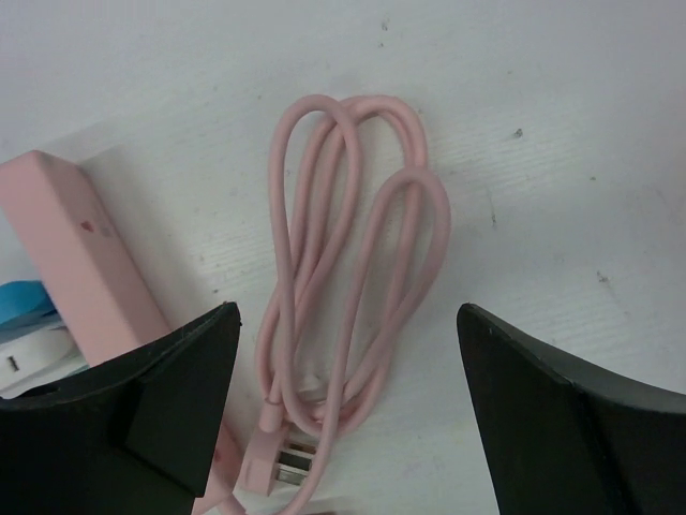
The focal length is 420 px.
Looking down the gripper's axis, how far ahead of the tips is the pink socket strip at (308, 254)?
2.4 inches

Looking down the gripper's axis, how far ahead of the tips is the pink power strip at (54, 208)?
2.6 inches

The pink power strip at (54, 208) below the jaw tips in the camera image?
no

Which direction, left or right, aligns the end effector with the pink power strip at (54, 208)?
left

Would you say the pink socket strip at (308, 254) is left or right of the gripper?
left

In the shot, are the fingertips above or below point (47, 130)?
below

